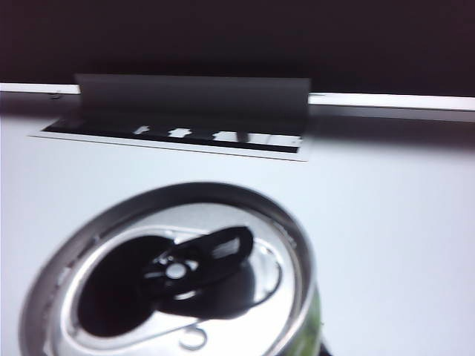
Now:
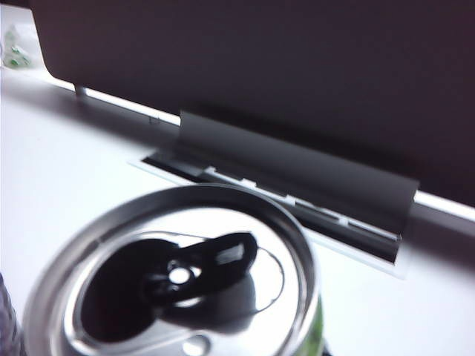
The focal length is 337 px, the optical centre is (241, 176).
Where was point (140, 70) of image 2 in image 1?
[24, 43]
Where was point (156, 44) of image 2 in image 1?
[32, 10]
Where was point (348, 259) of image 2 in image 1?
[256, 160]
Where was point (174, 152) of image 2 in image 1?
[78, 116]
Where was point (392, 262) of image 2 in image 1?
[296, 151]
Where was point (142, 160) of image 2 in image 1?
[44, 130]
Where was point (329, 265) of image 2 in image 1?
[238, 169]
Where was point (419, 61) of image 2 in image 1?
out of view
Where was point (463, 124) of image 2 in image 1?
[333, 10]
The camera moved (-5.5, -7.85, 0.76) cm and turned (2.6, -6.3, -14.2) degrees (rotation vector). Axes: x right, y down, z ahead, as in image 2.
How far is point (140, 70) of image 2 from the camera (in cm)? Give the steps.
Same point in image 1: (24, 43)
Lens distortion: small
Corrected for the turn = (24, 43) rotated by (-2.6, 6.3, 14.2) degrees = (110, 26)
Parallax in y = 26 - 70 = -44 px
Pixels from centre = 26 - 176 = -150 px
Depth = (focal length * move down - pixels from centre * move ahead) / parallax = (337 * (-7.85) - (-150) * 0.76) / (-44) = (-2645.45 - (-114)) / (-44) = -2531.45 / (-44) = 57.5 cm
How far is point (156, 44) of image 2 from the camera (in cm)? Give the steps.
Same point in image 1: (32, 10)
Lens distortion: small
Corrected for the turn = (32, 10) rotated by (-2.6, 6.3, 14.2) degrees = (125, -2)
Parallax in y = -2 - 44 = -46 px
Pixels from centre = -2 - 176 = -178 px
Depth = (focal length * move down - pixels from centre * move ahead) / parallax = (337 * (-7.85) - (-178) * 0.76) / (-46) = (-2645.45 - (-135.28)) / (-46) = -2510.17 / (-46) = 54.6 cm
